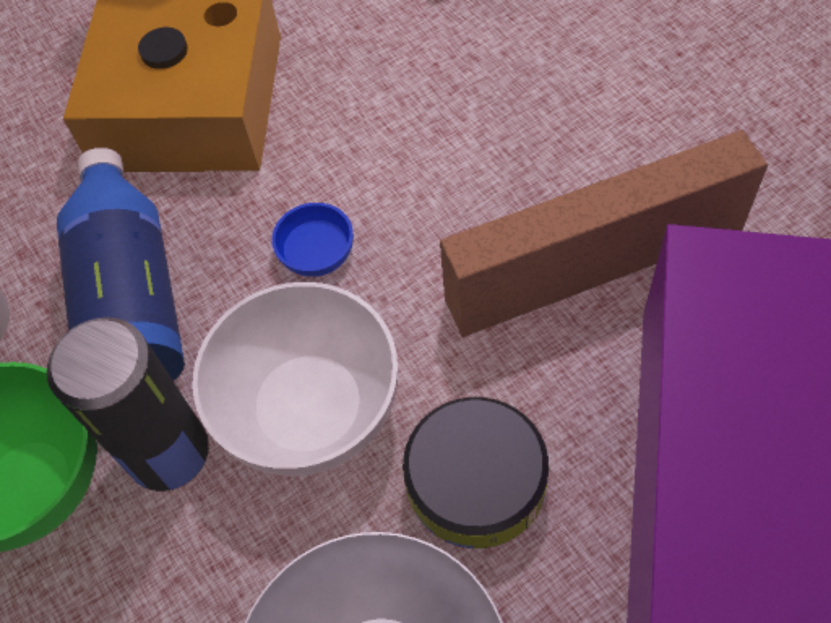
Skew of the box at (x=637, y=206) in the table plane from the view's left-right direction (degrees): 21
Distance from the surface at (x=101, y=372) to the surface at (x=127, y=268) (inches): 5
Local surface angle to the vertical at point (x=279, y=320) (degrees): 30
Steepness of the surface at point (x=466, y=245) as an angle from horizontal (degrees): 0
